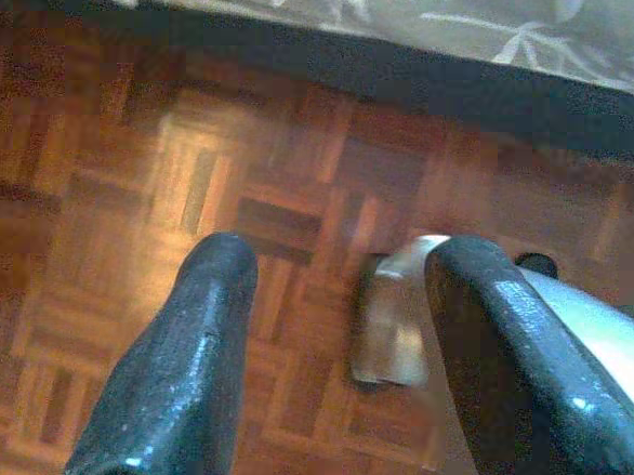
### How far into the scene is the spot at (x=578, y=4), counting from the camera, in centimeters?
About 28.6 centimeters.

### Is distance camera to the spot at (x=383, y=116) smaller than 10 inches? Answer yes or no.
No.

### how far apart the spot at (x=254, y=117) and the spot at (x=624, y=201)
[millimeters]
About 573 millimeters.

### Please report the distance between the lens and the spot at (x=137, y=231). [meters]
About 0.662 meters.

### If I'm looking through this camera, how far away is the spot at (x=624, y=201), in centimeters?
About 66.3 centimeters.

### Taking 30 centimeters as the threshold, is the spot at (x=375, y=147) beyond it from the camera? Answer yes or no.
Yes.

